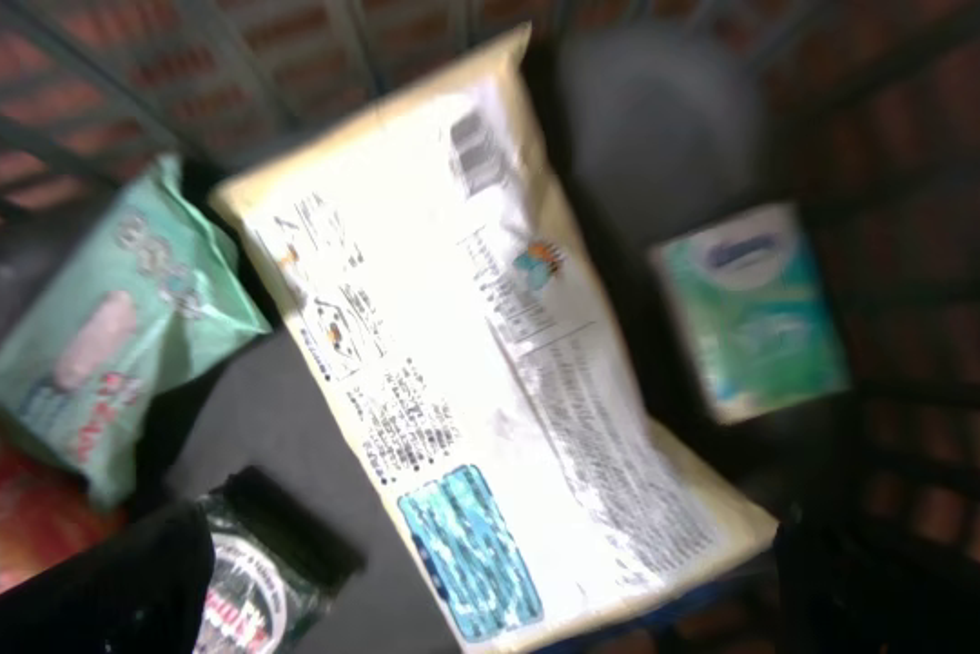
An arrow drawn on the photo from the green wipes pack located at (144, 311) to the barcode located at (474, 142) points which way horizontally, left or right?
Right.
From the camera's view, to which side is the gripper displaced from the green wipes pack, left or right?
Right.
